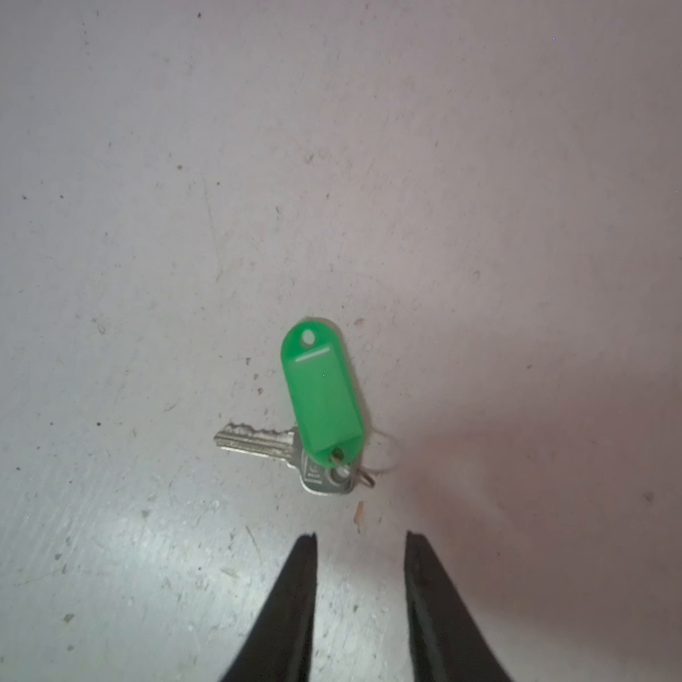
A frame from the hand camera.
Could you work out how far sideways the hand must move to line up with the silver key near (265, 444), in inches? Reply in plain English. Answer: For the fingers to line up with the silver key near (265, 444), the hand should shift 1.4 inches to the left.
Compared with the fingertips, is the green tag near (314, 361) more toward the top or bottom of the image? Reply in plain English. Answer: The green tag near (314, 361) is closer to the top edge than the fingertips.
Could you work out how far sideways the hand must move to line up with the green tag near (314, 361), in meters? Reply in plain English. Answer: The side-to-side move that centers the gripper on the green tag near (314, 361) is 0.017 meters to the left.
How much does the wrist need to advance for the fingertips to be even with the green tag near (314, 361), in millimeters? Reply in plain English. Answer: The remaining forward travel before the fingers are even with the green tag near (314, 361) is 58 millimeters.
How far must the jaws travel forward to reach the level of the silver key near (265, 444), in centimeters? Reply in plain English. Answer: To be level with the silver key near (265, 444), the gripper must still advance 4.7 centimeters.
